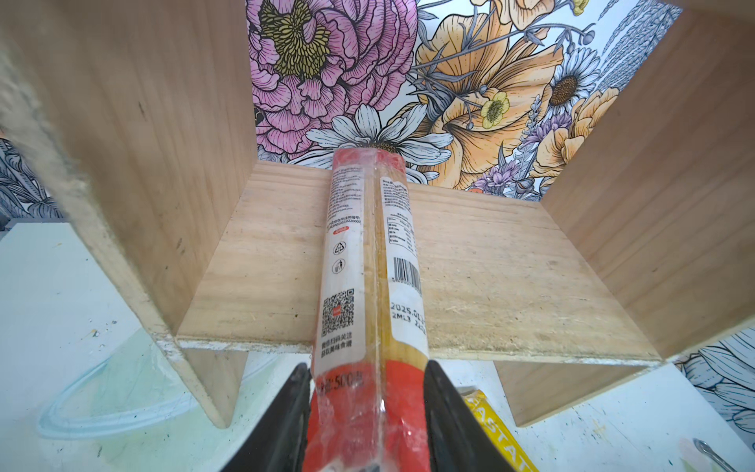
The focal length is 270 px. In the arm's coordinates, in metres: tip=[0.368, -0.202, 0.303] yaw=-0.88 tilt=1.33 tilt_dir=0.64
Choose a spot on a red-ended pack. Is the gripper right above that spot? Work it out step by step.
Red-ended pack: pixel (368, 262)
Where the gripper would land: (348, 418)
Gap right in the image ≈ 0.009 m
Gap up in the image ≈ 0.086 m
Image right, in the arm's axes = (cos(yaw), sin(yaw)) = (cos(-0.88), sin(-0.88)) = (0.637, -0.771)
Image up, in the arm's axes = (-sin(yaw), cos(yaw)) = (0.771, 0.637)
Move = gap right * image right + gap up * image up = 0.009 * (0.637, -0.771) + 0.086 * (0.771, 0.637) = (0.072, 0.048) m
Goal = tip + move = (0.368, -0.202) + (0.072, 0.048) = (0.440, -0.154) m
Length of the move = sqrt(0.072^2 + 0.048^2) = 0.087 m
Lined up (within 0.02 m)? 0.087 >= 0.02, so no
